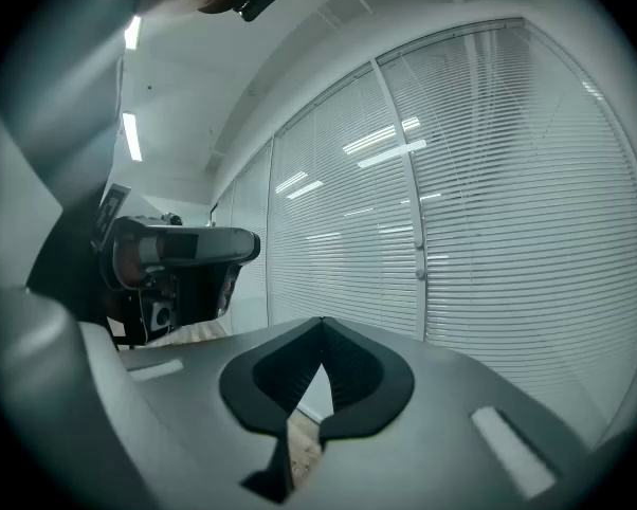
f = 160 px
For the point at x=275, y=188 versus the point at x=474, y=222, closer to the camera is the point at x=474, y=222.
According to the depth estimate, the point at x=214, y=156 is 263 cm from the camera.
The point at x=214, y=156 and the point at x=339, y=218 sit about 347 cm from each other.
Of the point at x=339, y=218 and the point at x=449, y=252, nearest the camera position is the point at x=449, y=252.
